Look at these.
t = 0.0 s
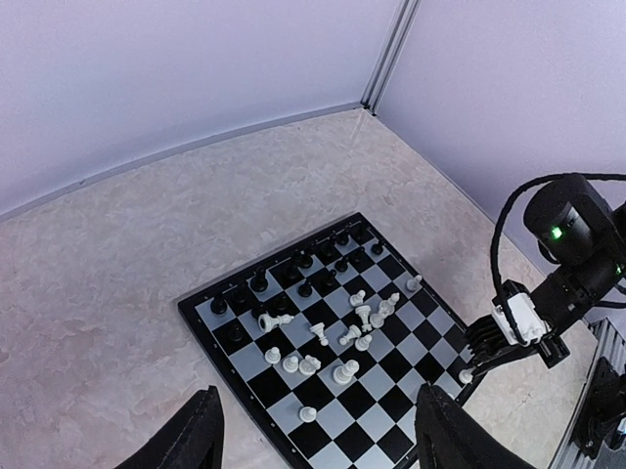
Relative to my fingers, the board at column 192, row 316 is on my left.
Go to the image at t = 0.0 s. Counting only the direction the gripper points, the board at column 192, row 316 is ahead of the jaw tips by 20.7 cm.
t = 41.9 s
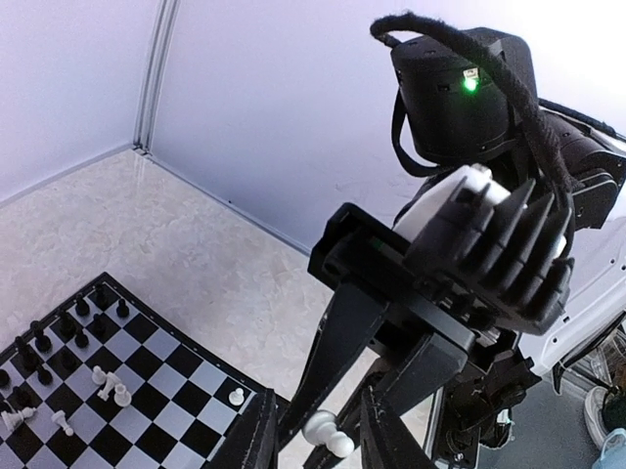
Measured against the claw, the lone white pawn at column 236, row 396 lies left.
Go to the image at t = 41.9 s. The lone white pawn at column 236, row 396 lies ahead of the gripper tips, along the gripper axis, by 16.0 cm.
